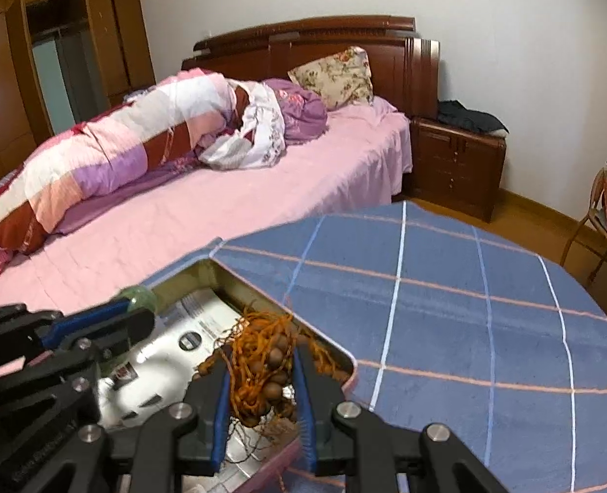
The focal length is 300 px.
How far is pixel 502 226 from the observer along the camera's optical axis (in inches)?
56.06

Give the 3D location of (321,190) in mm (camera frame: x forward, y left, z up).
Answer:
(783, -49, 146)

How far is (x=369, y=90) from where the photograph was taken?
56.57 inches

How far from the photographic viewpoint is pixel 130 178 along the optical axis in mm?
759

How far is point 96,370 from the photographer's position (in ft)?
0.295

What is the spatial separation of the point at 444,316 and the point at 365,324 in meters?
0.069

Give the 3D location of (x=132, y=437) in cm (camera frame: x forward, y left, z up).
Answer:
(5.9, 4.5, -5.1)

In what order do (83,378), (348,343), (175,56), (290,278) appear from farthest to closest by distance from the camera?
(175,56), (290,278), (348,343), (83,378)

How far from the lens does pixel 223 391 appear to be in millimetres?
87

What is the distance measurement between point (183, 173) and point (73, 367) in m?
0.919

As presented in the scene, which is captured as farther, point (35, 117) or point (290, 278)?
point (35, 117)

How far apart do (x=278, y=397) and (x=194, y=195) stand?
2.451 ft

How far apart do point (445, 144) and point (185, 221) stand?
1.334 meters

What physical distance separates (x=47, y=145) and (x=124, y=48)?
7.626 ft

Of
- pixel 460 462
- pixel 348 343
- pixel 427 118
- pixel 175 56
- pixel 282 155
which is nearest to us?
pixel 460 462

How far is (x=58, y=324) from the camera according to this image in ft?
0.336

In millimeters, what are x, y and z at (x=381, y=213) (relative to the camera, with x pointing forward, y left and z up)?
(342, -92, 39)

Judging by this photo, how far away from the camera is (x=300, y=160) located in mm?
938

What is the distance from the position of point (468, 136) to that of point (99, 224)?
1.599 metres

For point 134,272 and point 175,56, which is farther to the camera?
point 175,56

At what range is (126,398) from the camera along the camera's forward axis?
16.2 cm

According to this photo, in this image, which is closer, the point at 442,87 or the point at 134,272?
the point at 134,272

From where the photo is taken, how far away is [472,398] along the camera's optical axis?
16.8 cm
